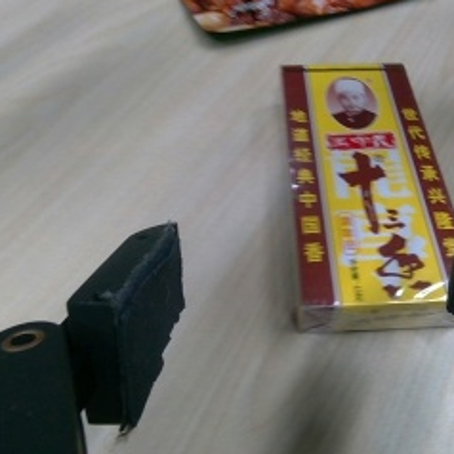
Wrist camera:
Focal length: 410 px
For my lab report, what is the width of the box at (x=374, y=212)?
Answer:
About 57 mm, judging by the image.
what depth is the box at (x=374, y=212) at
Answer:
The camera is 146 mm from the box at (x=374, y=212).
